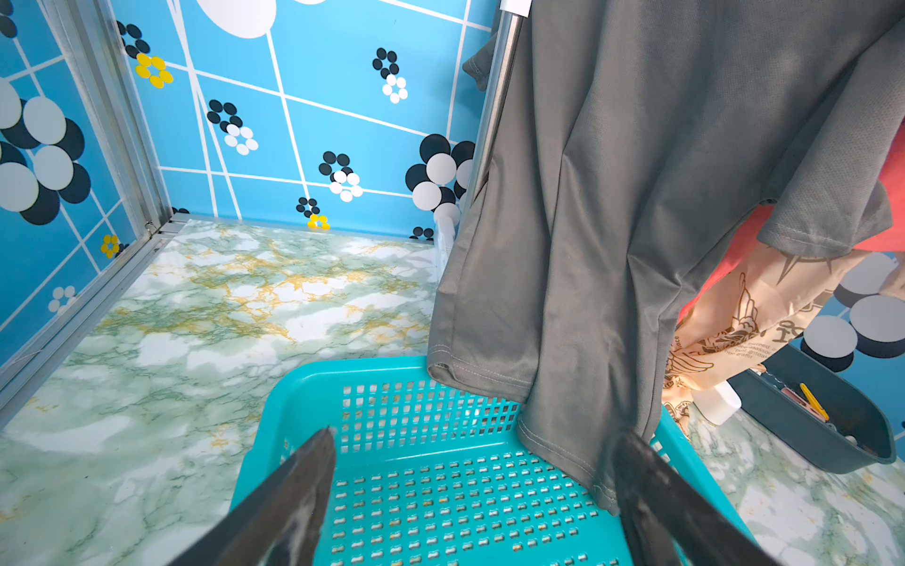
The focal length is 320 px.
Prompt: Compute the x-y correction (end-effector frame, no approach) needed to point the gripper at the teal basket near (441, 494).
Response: left 2.5 centimetres; down 23.4 centimetres

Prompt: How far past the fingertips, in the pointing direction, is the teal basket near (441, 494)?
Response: 11.7 centimetres

